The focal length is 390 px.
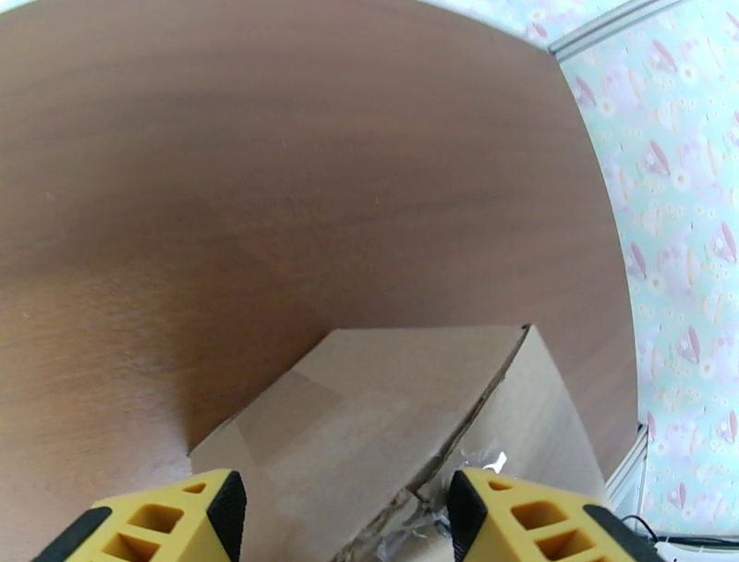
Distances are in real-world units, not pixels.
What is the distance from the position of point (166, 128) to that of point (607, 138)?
2.247 ft

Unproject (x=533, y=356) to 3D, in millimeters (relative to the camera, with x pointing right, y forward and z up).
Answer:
(59, 115, -21)

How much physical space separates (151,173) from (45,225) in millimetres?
80

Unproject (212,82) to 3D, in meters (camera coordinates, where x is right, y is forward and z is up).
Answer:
(-0.102, 0.241, 0.153)

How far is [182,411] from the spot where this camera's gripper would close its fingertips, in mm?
164

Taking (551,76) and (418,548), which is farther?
(551,76)

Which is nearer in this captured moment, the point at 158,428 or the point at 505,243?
the point at 158,428

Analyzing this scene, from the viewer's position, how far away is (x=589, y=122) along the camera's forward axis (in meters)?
0.558

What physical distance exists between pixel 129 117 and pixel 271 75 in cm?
11.4

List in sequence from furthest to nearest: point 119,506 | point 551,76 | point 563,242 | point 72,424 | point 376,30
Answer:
1. point 551,76
2. point 563,242
3. point 376,30
4. point 72,424
5. point 119,506

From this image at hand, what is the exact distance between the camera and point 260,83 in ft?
0.850

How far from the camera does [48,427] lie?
169 mm

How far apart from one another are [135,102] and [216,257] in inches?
5.13

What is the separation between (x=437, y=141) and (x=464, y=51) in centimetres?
16.5

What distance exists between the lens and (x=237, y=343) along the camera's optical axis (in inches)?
9.24

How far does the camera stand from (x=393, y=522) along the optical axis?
0.272 ft

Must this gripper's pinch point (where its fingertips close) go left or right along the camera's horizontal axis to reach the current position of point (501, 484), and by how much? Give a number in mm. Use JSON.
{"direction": "right", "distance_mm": 32}

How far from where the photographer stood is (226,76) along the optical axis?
24.7 cm

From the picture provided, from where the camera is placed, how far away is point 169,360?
0.214 m

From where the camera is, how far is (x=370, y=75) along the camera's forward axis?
1.009 ft

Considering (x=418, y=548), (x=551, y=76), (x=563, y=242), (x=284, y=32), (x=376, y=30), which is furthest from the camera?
(x=551, y=76)

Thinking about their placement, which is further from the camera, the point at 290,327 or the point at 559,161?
the point at 559,161

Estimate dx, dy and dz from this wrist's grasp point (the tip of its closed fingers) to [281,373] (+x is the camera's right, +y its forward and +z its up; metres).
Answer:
(-0.047, 0.155, -0.005)

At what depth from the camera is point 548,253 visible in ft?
1.289

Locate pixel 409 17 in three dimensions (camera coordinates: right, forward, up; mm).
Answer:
(65, 346, 304)

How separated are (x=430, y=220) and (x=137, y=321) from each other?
0.235m

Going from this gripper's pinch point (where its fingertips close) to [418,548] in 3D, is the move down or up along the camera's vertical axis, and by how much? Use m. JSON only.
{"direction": "down", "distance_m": 0.020}
